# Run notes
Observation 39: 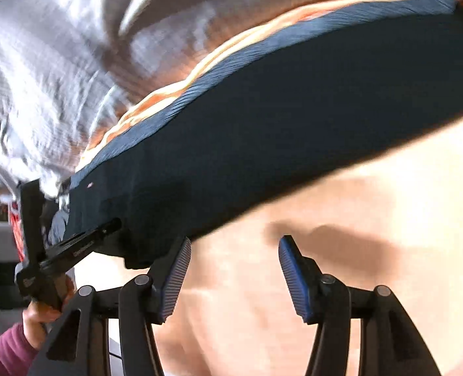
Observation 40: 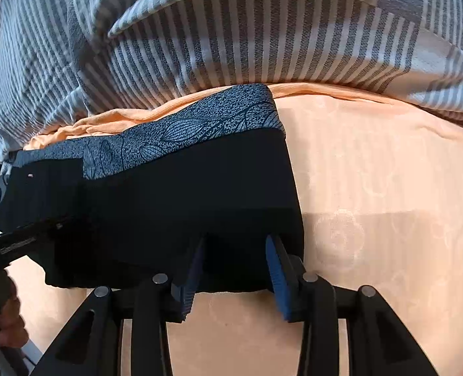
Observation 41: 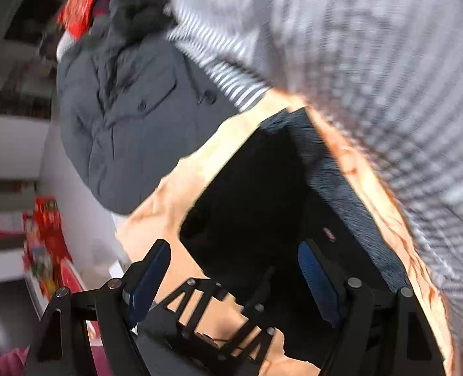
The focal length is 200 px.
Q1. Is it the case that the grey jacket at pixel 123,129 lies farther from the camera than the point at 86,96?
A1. No

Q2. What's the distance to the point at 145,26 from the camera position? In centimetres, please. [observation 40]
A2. 13.0 centimeters

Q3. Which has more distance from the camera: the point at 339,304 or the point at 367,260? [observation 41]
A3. The point at 367,260

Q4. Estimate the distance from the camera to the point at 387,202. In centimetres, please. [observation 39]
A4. 13.1 centimeters

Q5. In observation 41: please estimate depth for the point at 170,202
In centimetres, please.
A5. 33.8 centimeters

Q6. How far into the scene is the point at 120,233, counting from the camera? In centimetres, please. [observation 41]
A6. 40.3 centimeters

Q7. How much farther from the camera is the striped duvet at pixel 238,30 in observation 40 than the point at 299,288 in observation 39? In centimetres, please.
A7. 5.9 centimeters

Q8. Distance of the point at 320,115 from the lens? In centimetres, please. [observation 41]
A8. 22.3 centimeters

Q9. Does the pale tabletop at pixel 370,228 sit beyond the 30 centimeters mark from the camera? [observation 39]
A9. No

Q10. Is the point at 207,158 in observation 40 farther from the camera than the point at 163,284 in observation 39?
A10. Yes

